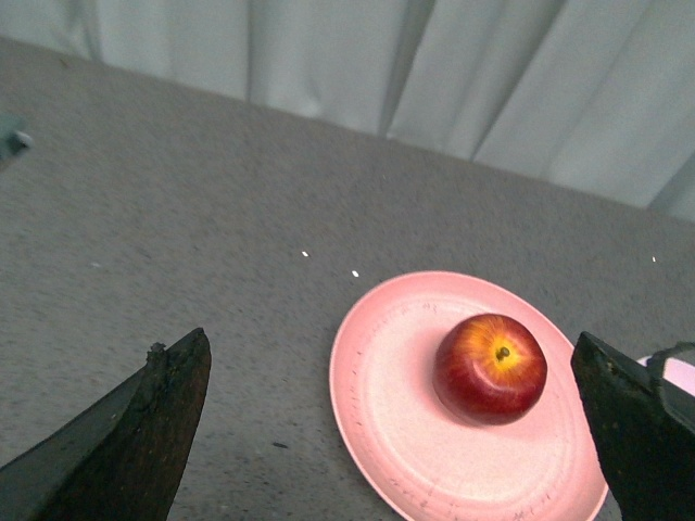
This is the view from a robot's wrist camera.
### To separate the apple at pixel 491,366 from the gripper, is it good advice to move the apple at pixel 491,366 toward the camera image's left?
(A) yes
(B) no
B

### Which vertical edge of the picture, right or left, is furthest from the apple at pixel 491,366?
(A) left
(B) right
A

